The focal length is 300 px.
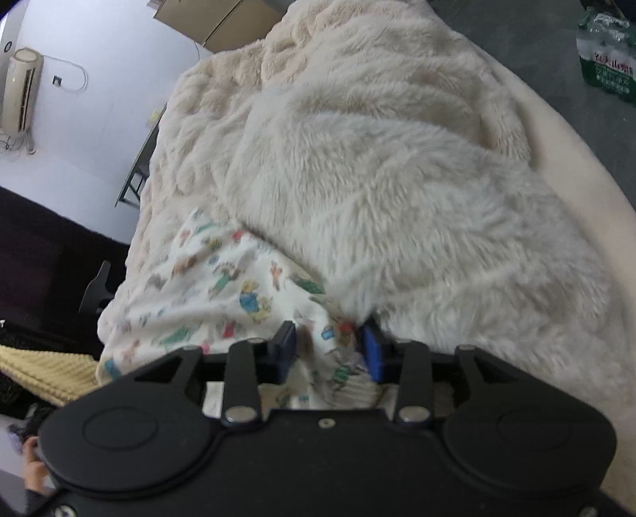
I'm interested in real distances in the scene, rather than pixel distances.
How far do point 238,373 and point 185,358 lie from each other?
1.9 cm

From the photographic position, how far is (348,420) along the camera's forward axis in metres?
0.058

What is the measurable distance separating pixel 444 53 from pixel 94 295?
1913 millimetres

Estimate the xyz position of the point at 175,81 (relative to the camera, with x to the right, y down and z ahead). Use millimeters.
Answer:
(-1061, -1234, 1568)

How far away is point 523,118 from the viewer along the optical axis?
200mm

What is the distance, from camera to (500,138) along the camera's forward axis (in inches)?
7.38

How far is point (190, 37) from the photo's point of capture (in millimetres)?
1051

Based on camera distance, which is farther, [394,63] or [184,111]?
[184,111]

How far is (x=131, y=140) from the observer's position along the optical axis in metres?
1.895

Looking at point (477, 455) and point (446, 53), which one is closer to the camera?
point (477, 455)

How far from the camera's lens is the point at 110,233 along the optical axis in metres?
2.014

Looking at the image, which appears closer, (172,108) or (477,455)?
(477,455)

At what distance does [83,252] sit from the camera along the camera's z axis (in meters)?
1.694

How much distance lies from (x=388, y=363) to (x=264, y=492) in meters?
0.059

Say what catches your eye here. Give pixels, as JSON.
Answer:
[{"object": "cream fluffy garment", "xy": [378, 179]}, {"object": "standing air conditioner", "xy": [20, 92]}]

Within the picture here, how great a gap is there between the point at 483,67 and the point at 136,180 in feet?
8.598

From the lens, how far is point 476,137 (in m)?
0.193

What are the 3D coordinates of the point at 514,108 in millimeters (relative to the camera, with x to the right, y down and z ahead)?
(158, -128, 190)
